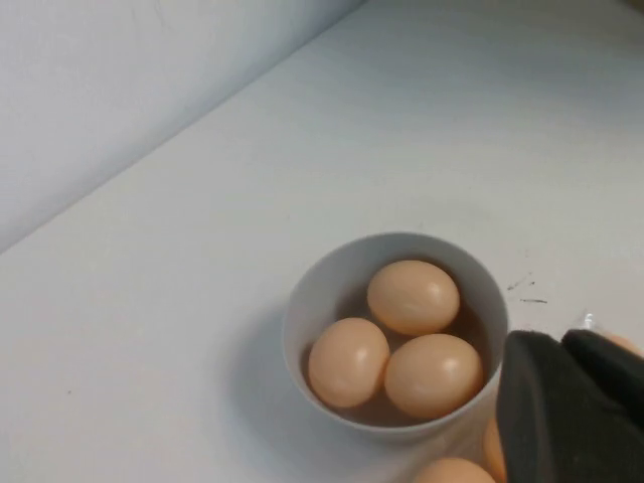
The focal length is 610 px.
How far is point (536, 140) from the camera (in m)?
0.46
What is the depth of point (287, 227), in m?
0.47
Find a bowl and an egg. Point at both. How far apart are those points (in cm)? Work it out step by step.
Bowl: at (329, 294), depth ≈ 37.4 cm
Egg: at (349, 354), depth ≈ 33.7 cm
Gap across the image ≈ 3.2 cm
Depth gap = 37.4 - 33.7 = 3.7 cm
Straight-line distance = √(gap across the image² + depth gap²) = √(3.2² + 3.7²) = 4.9 cm
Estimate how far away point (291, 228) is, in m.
0.46
